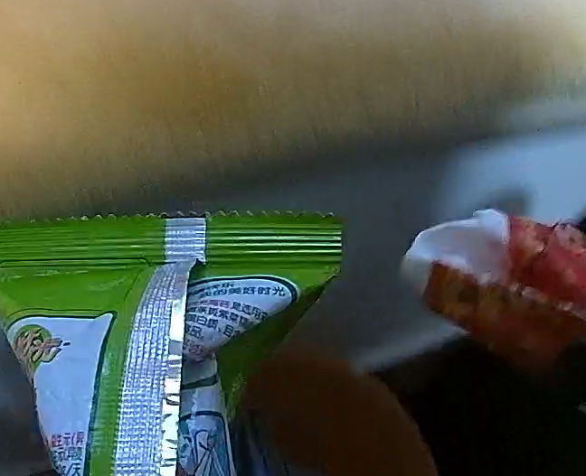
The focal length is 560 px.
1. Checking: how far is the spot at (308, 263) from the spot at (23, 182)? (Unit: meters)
I get 0.092 m.
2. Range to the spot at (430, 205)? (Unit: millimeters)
Roughly 356 mm from the viewpoint.
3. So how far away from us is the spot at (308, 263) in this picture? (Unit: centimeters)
Approximately 11.4 cm.
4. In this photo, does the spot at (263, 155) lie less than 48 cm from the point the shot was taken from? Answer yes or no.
yes
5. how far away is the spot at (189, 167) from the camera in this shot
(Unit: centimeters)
It's about 17.9 cm away.
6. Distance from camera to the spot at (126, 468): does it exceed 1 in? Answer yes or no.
yes
